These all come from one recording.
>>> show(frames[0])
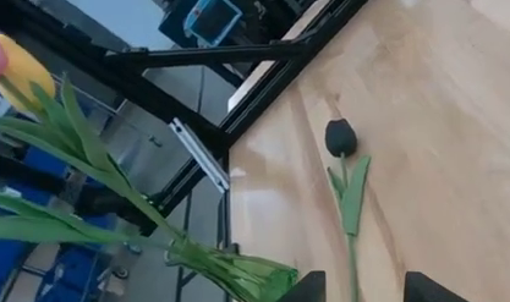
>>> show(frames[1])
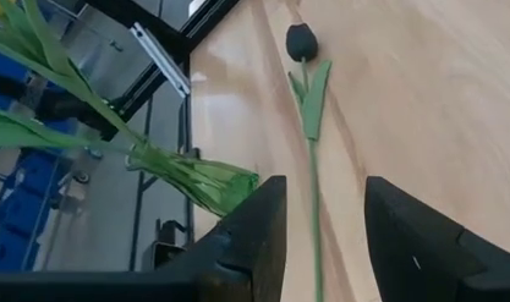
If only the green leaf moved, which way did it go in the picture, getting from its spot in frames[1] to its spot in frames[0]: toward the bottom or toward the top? toward the bottom
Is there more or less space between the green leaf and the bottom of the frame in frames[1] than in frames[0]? more
